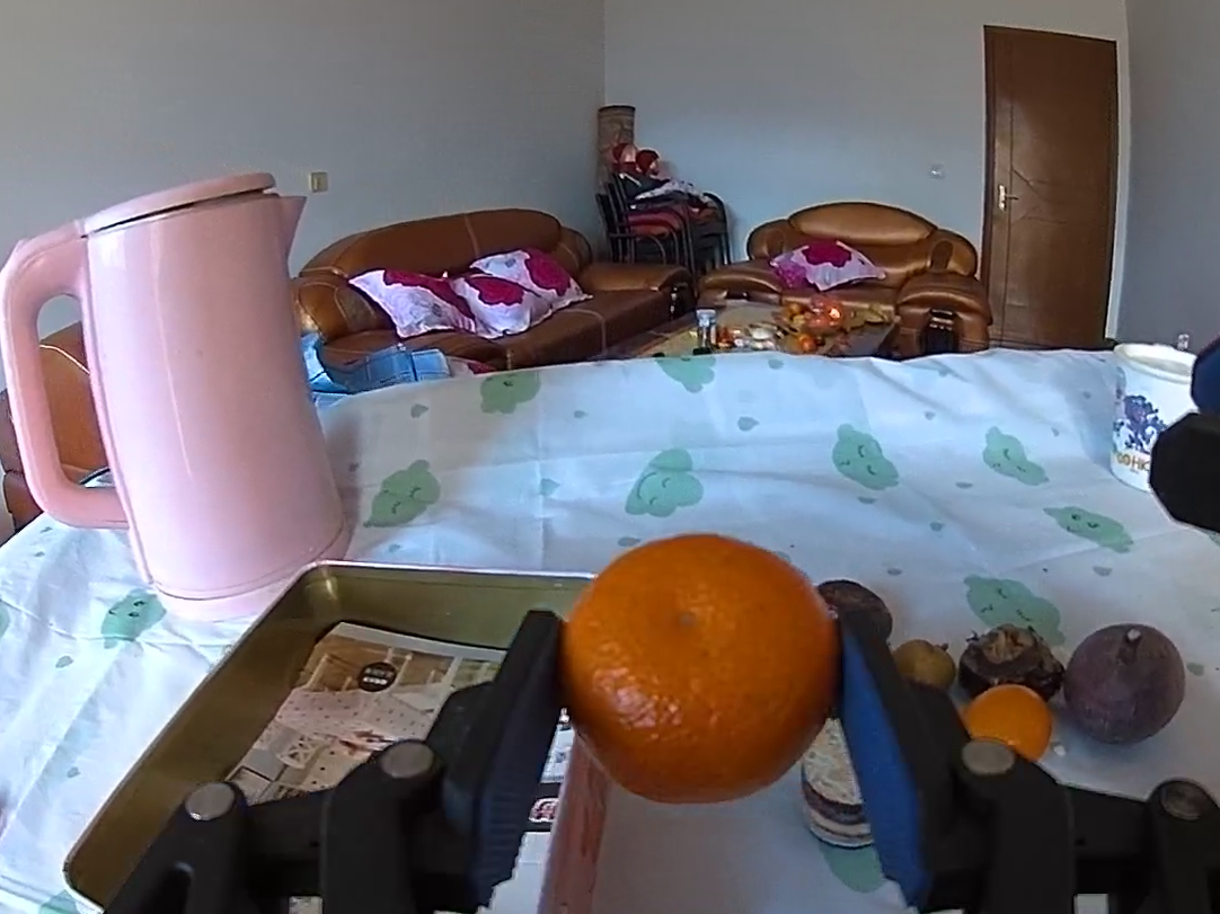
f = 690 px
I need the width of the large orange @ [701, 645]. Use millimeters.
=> ~43 millimeters
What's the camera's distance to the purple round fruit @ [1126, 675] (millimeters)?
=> ~209 millimeters
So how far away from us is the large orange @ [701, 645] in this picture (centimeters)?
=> ~10 centimeters
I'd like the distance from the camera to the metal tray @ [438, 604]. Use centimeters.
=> ~29 centimeters
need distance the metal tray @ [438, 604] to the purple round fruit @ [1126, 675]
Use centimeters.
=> ~28 centimeters
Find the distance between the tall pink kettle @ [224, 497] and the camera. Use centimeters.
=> ~30 centimeters
